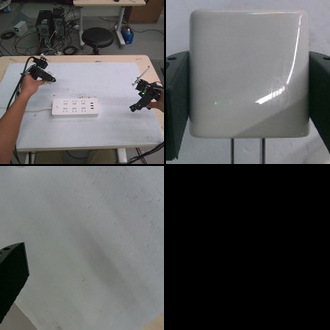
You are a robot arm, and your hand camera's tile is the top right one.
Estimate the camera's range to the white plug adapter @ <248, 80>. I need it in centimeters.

9.9 cm.

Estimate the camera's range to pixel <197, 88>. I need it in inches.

3.9 in.

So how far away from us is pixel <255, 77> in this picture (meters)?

0.099 m.

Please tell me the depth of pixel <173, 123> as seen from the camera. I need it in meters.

0.078 m.

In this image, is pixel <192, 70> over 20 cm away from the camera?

Nope.

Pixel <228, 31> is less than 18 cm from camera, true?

Yep.

